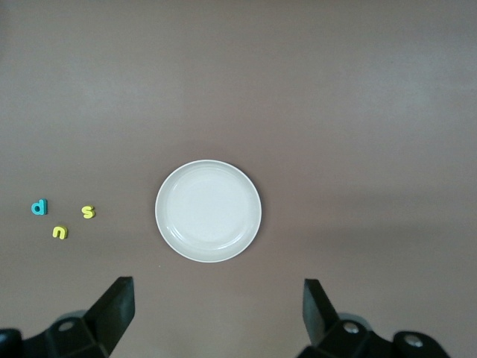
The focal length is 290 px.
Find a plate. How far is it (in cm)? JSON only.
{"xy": [207, 201], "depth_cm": 55.4}
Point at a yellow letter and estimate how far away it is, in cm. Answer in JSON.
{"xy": [88, 210], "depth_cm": 56.0}
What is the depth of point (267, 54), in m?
0.515
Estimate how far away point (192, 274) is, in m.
0.586
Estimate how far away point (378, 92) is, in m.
0.522
